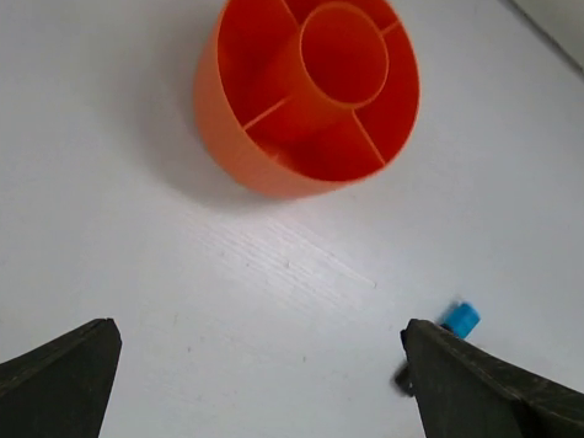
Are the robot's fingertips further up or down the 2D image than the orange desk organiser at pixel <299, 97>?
In the 2D image, the robot's fingertips appear further down.

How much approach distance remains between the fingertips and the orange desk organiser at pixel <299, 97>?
Around 19.2 centimeters to go.

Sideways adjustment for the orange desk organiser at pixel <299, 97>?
Just about 1.9 centimeters to the right.

